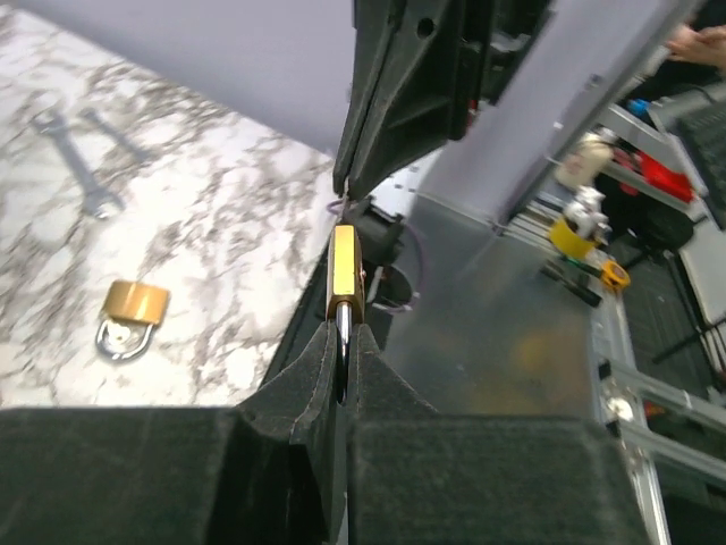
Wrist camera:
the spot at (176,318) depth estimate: 56 centimeters.
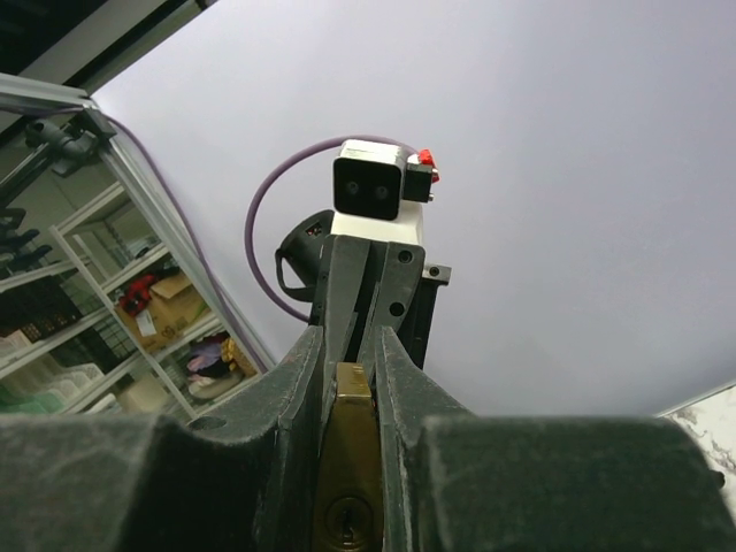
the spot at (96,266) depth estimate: 239 centimeters.
